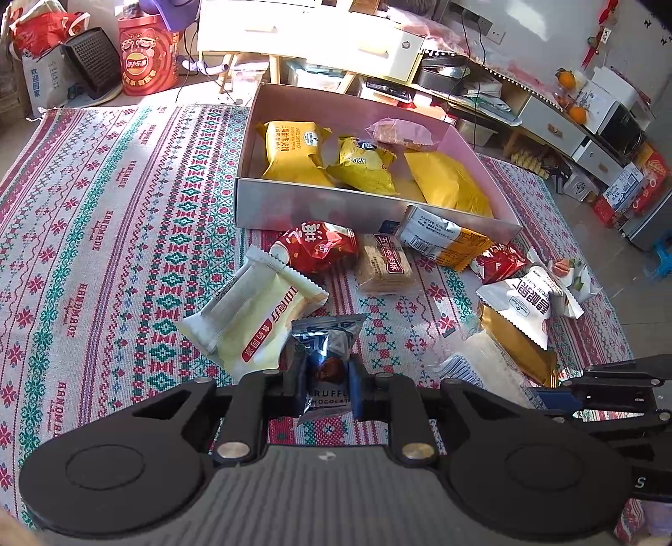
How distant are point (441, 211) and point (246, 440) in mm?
212

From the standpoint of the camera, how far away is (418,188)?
1.003 feet

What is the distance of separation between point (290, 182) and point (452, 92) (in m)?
1.134

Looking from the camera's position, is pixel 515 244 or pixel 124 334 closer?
pixel 124 334

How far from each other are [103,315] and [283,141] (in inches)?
7.08

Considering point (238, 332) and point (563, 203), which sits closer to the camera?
point (238, 332)

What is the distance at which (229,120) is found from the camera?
1.005ft

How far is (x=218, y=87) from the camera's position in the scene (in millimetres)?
953

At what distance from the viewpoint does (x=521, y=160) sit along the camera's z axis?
1.259 meters

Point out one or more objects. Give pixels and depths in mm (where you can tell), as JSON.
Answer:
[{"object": "open cardboard box", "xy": [368, 209], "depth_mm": 215}, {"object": "silver-blue truffle chocolate", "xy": [329, 360], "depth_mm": 137}, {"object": "clear cracker pack", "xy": [384, 262]}, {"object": "cream bar", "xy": [261, 314], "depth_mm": 179}, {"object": "white-and-orange packet", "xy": [441, 237], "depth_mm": 216}, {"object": "pinkish clear-wrapped biscuit", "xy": [401, 132]}]

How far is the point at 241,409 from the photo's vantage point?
76 mm

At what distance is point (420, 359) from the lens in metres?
0.193

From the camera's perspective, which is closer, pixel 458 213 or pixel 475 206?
pixel 458 213

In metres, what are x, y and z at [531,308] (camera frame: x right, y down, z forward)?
(0.161, 0.016, 0.209)

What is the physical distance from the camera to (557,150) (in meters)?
1.135

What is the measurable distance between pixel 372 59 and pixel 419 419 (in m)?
1.149

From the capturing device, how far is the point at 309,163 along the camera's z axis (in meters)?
0.214

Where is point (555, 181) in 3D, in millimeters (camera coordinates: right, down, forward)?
(1240, -579, 1290)
